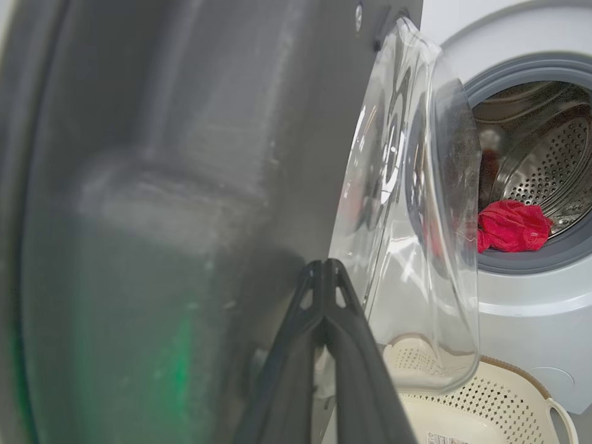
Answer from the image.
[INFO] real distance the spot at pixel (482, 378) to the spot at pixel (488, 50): 53.2 cm
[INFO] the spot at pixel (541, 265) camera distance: 44.0 cm
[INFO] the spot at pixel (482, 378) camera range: 50.8 cm
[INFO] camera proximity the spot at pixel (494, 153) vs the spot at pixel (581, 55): the spot at pixel (581, 55)
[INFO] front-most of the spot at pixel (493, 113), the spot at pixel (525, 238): the spot at pixel (525, 238)
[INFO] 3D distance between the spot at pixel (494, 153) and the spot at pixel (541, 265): 32.8 cm
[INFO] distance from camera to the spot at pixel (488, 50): 34.8 cm
